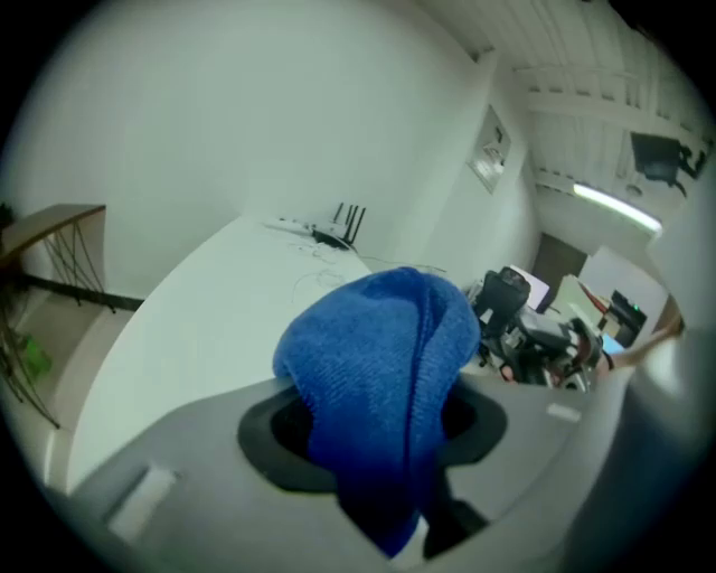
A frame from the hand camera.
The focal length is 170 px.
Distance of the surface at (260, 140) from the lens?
22.4 inches or so.
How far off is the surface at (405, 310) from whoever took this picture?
Roughly 3.4 inches.
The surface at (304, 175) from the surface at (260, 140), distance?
About 11.0 inches apart.
